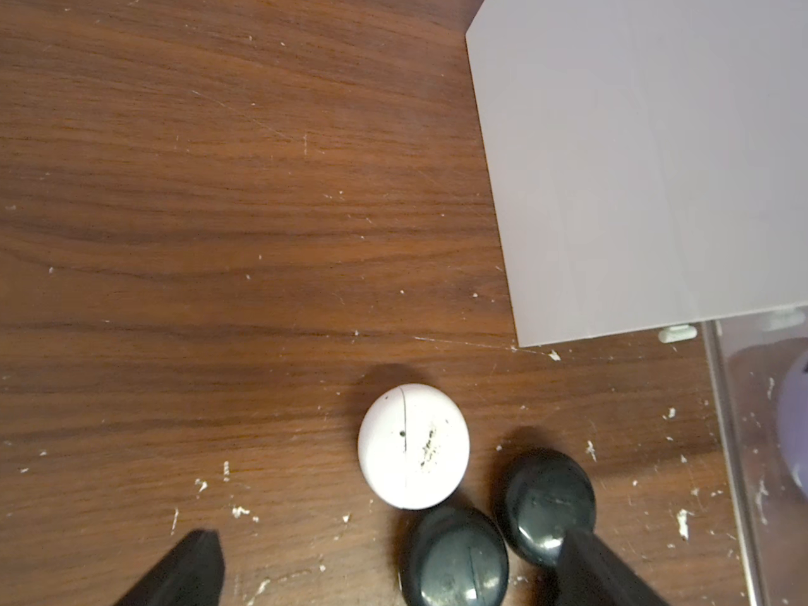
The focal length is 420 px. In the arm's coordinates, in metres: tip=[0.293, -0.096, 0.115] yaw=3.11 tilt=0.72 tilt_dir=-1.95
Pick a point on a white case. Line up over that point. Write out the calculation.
White case: at (415, 454)
Spot straight below the gripper: (320, 460)
Gap right in the picture: about 0.036 m
Gap up in the picture: about 0.004 m
Picture right, in the arm's axes = (cos(yaw), sin(yaw)) = (cos(3.11), sin(3.11)) = (-1.000, 0.032)
Picture up, in the arm's axes = (-sin(yaw), cos(yaw)) = (-0.032, -1.000)
Move = gap right * picture right + gap up * picture up = 0.036 * (-1.000, 0.032) + 0.004 * (-0.032, -1.000) = (-0.036, -0.003) m
Target = tip + move = (0.293, -0.096) + (-0.036, -0.003) = (0.257, -0.099) m
Distance to move = sqrt((-0.036)^2 + (-0.003)^2) = 0.036 m
Lined up to begin with (within 0.02 m)? 0.036 >= 0.02, so no
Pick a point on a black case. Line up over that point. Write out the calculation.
Black case: at (456, 570)
Spot straight below the gripper: (320, 460)
Gap right in the picture: about 0.052 m
Gap up in the picture: about -0.038 m
Picture right, in the arm's axes = (cos(yaw), sin(yaw)) = (cos(3.11), sin(3.11)) = (-1.000, 0.032)
Picture up, in the arm's axes = (-sin(yaw), cos(yaw)) = (-0.032, -1.000)
Move = gap right * picture right + gap up * picture up = 0.052 * (-1.000, 0.032) + (-0.038) * (-0.032, -1.000) = (-0.051, 0.040) m
Target = tip + move = (0.293, -0.096) + (-0.051, 0.040) = (0.242, -0.056) m
Distance to move = sqrt((-0.051)^2 + 0.040^2) = 0.065 m
Lined up to begin with (within 0.02 m)? 0.065 >= 0.02, so no
